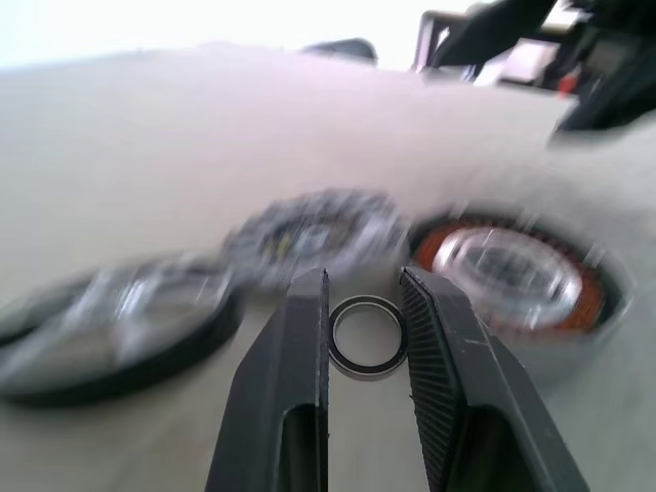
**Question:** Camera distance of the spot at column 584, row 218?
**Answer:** Estimated at 9.2 in.

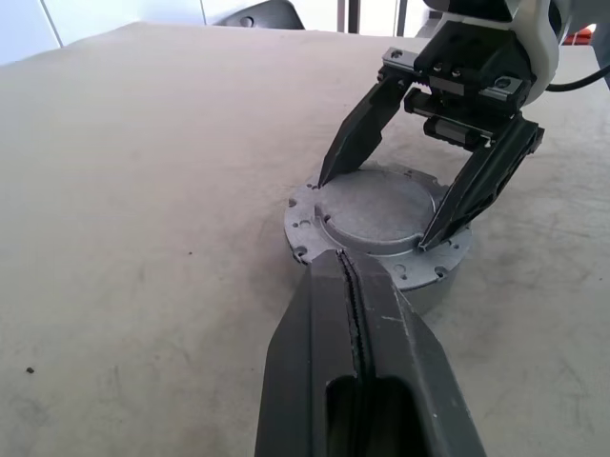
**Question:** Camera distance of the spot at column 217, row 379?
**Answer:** Estimated at 6.5 in.

